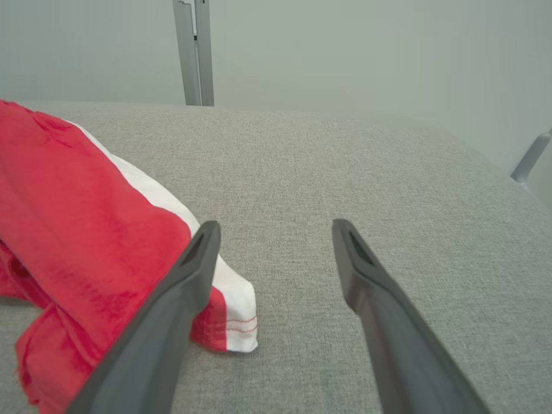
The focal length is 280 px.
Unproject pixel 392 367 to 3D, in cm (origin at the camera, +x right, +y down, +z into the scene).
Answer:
(2.6, 3.5, 6.3)

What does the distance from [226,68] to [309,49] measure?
168mm

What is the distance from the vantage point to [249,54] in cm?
54.7

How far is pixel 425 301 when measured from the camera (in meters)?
0.189

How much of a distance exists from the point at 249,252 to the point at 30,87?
2.243 feet

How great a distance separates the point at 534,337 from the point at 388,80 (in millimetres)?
555

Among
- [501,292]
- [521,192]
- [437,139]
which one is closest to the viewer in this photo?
[501,292]

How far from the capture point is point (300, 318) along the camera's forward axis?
171 millimetres

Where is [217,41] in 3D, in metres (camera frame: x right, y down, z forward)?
(-0.111, -0.316, 0.528)

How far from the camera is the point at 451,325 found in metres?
0.179

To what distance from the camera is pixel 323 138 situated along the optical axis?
34.8 cm

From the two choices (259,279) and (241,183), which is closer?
(259,279)

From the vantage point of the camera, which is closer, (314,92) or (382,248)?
(382,248)

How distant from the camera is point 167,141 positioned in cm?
29.9

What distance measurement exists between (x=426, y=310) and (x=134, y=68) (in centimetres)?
62.5

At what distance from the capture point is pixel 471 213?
0.875ft

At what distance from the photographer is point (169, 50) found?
53.1cm
